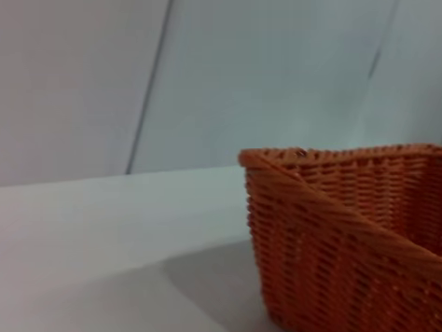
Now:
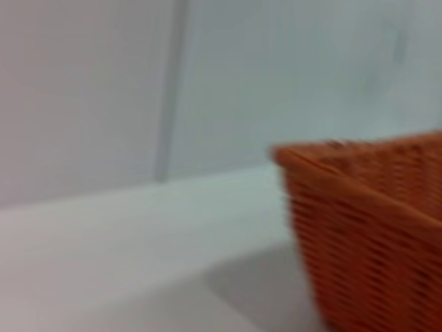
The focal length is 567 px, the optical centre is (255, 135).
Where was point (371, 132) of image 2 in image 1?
[336, 140]
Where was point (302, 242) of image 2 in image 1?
[258, 239]
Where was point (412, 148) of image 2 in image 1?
[371, 160]
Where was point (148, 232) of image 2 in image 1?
[113, 220]
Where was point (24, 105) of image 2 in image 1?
[1, 89]
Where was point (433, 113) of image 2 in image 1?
[396, 126]
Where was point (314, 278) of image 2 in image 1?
[268, 273]
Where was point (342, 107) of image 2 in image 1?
[310, 114]
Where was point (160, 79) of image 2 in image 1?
[136, 74]
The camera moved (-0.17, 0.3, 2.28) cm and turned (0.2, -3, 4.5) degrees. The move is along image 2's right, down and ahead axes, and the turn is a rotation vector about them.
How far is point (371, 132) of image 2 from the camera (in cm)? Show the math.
In image 1: (336, 140)
Lens distortion: small
With the camera's turn undone = (336, 140) rotated by (-0.2, 3, -4.5) degrees = (367, 134)
Parallax in x = 367 − 371 = -4 px, too small to triangulate
Depth by eye ≈ 79.3 cm
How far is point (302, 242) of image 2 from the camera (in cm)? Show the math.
In image 1: (258, 239)
Lens distortion: small
With the camera's turn undone = (258, 239) rotated by (-0.2, 3, -4.5) degrees = (296, 240)
Parallax in x = 296 − 302 = -6 px, too small to triangulate
Depth by eye ≈ 34.7 cm
